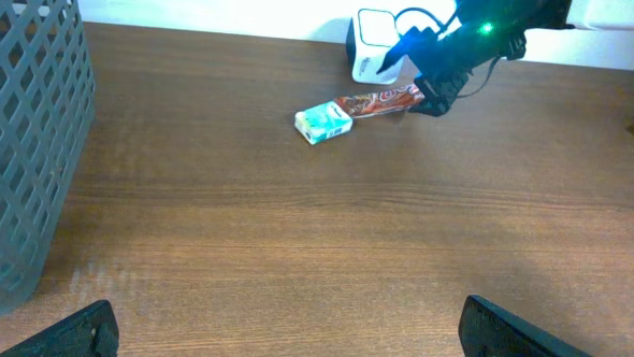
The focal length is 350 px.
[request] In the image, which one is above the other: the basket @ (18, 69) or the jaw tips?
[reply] the basket @ (18, 69)
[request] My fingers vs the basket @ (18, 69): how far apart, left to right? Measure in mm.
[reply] left: 219mm
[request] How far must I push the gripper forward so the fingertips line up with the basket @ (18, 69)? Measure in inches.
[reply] 8.7in
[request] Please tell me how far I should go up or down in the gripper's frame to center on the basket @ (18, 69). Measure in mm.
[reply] up: 40mm
